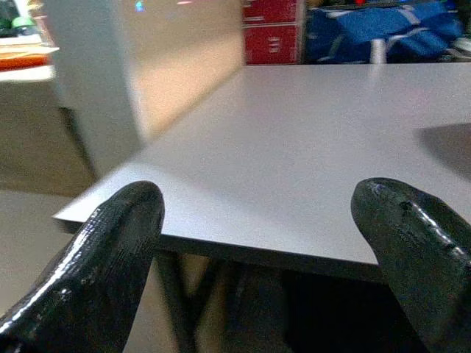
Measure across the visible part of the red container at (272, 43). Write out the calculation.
Physical span ≈ 14.0 cm
Endpoints: (246, 45), (297, 43)
Span in pixels = √((297 - 246)² + (45 - 43)²) = 51 px
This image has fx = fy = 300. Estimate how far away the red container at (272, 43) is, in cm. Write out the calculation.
Distance from the camera = focal length × physical span / span in pixels = 300 × 14.0 / 51 = 82.4 cm
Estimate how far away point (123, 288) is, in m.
0.068
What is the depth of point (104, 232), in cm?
6.5
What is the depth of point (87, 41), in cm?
31.4
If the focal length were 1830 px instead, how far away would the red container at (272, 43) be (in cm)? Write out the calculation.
Distance from the camera = focal length × physical span / span in pixels = 1830 × 14.0 / 51 = 502.4 cm
